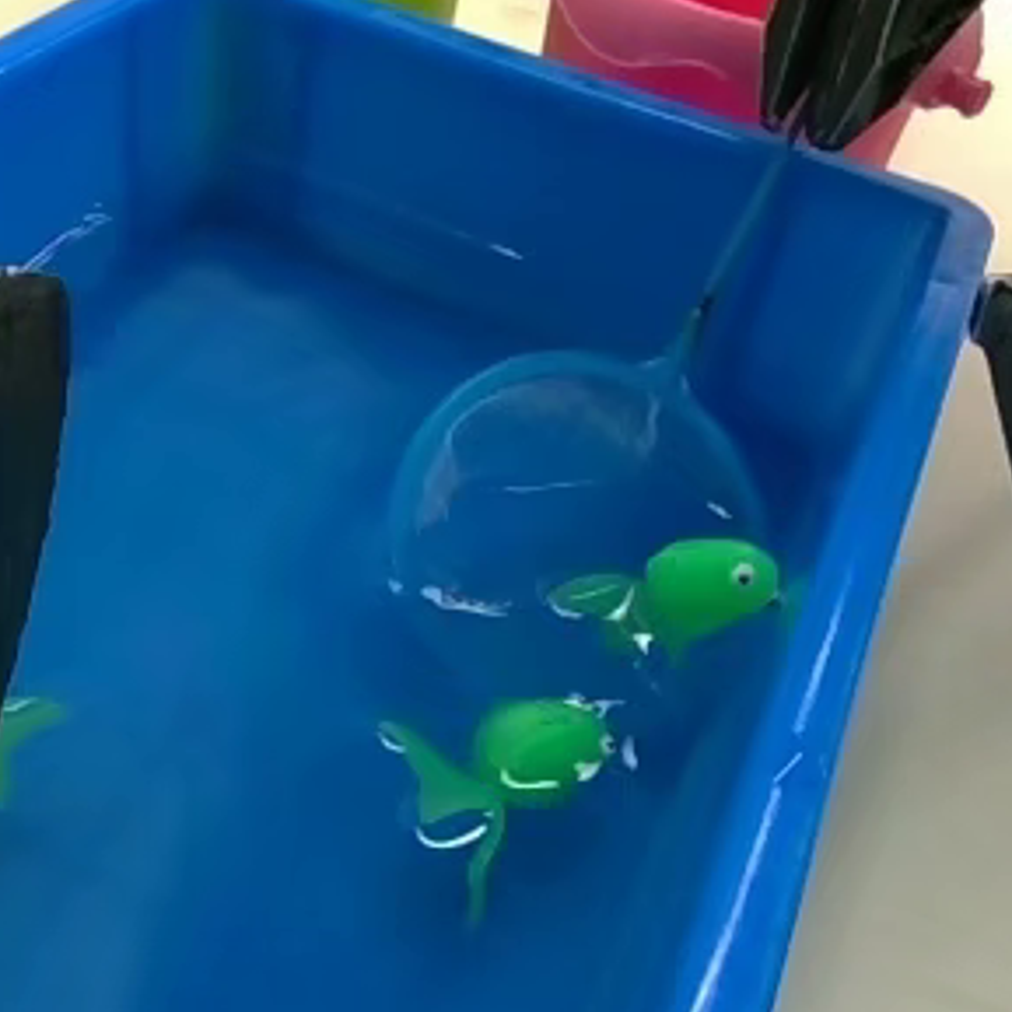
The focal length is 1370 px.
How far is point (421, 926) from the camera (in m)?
0.21
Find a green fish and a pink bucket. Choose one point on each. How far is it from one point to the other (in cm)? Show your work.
Green fish: at (698, 590), depth ~ 24.8 cm
Pink bucket: at (642, 1), depth ~ 27.0 cm
Difference in the image plane ~ 11.3 cm
Depth difference = 27.0 - 24.8 = 2.2 cm
Distance = sqrt(difference in the image plane**2 + depth difference**2) = sqrt(11.3**2 + 2.2**2) = 11.5 cm
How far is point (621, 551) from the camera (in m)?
0.27
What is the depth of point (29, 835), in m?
0.21
